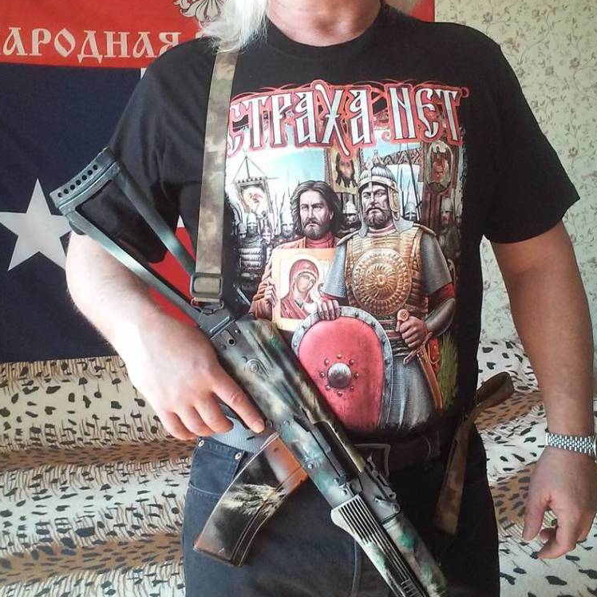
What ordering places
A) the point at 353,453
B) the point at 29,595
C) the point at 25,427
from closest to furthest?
the point at 353,453
the point at 29,595
the point at 25,427

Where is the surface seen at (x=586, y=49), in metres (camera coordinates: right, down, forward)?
(0.95, -0.82, 2.43)

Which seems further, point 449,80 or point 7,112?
point 7,112

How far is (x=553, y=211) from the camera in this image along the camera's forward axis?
0.78 m

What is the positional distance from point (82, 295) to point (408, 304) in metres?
0.32

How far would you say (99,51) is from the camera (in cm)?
225

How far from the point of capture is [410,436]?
70cm

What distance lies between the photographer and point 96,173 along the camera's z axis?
27.6 inches

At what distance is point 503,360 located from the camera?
2.33 metres

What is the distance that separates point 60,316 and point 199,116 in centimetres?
172

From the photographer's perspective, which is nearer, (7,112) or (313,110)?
(313,110)

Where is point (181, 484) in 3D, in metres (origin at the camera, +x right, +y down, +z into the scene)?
(-0.29, 0.46, 1.85)

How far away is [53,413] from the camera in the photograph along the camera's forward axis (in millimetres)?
2158

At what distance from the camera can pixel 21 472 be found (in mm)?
1896

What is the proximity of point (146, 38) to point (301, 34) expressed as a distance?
5.60 ft

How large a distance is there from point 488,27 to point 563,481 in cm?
200

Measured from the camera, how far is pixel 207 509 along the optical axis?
70cm

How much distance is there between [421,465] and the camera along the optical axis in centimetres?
72

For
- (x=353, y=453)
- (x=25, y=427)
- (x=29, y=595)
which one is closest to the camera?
(x=353, y=453)

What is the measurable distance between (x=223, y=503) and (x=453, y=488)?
0.22 m

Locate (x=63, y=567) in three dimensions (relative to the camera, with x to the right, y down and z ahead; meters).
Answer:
(-0.46, 0.53, 1.47)

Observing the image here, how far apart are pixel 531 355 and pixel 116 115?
178 cm
